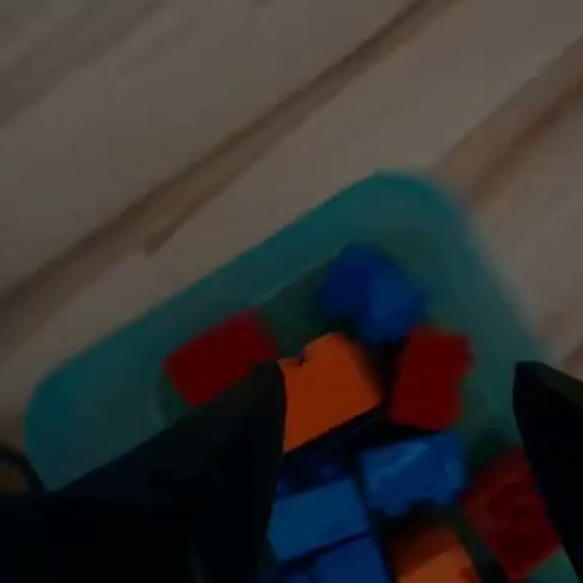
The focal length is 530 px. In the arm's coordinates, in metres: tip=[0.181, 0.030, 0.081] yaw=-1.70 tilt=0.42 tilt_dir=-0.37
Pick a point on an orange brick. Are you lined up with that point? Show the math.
Orange brick: at (331, 382)
Where the gripper would land: (375, 368)
Gap right in the image ~ -0.014 m
Gap up in the image ~ -0.003 m
Image right, in the arm's axes = (cos(yaw), sin(yaw)) = (cos(-1.70), sin(-1.70)) = (-0.129, -0.992)
Image up, in the arm's axes = (-sin(yaw), cos(yaw)) = (0.992, -0.129)
Move = gap right * image right + gap up * image up = -0.014 * (-0.129, -0.992) + (-0.003) * (0.992, -0.129) = (-0.001, 0.014) m
New position = tip + move = (0.181, 0.030) + (-0.001, 0.014) = (0.180, 0.044) m
Distance to move = sqrt((-0.001)**2 + 0.014**2) = 0.014 m
Lined up (within 0.02 m)? 0.014 < 0.02, so yes
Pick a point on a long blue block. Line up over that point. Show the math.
Long blue block: at (319, 517)
Where the gripper would land: (375, 368)
Gap right in the image ~ -0.016 m
Gap up in the image ~ -0.048 m
Image right, in the arm's axes = (cos(yaw), sin(yaw)) = (cos(-1.70), sin(-1.70)) = (-0.129, -0.992)
Image up, in the arm's axes = (-sin(yaw), cos(yaw)) = (0.992, -0.129)
Move = gap right * image right + gap up * image up = -0.016 * (-0.129, -0.992) + (-0.048) * (0.992, -0.129) = (-0.046, 0.022) m
New position = tip + move = (0.181, 0.030) + (-0.046, 0.022) = (0.135, 0.052) m
Distance to move = sqrt((-0.046)**2 + 0.022**2) = 0.051 m
Lined up already (within 0.02 m)? 0.051 >= 0.02, so no
